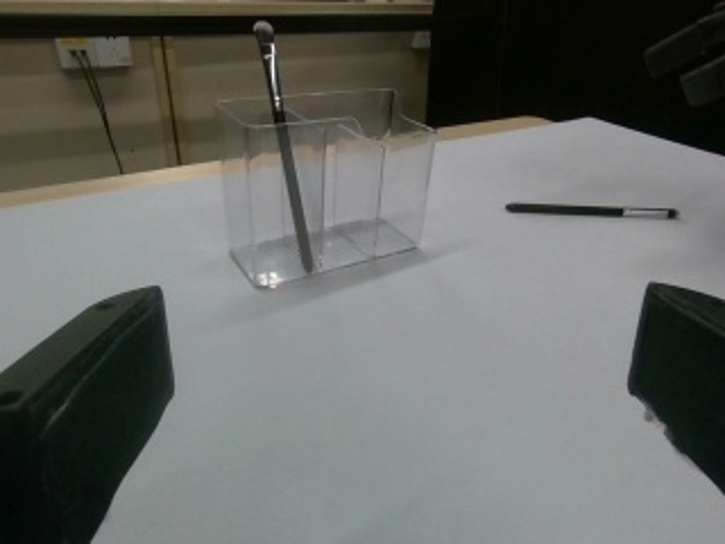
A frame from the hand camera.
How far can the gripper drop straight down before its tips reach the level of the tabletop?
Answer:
0.107 m
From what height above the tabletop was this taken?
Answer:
0.173 m
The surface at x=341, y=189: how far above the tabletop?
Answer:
0.059 m
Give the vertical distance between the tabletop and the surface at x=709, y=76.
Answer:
0.122 m
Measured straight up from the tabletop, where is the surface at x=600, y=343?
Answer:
0.000 m
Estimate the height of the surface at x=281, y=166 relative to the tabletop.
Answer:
0.078 m
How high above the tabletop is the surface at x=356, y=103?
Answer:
0.094 m
